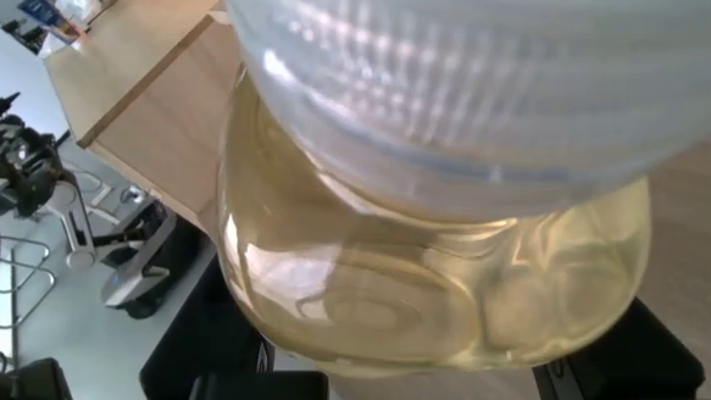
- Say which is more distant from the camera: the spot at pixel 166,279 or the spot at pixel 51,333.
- The spot at pixel 51,333.
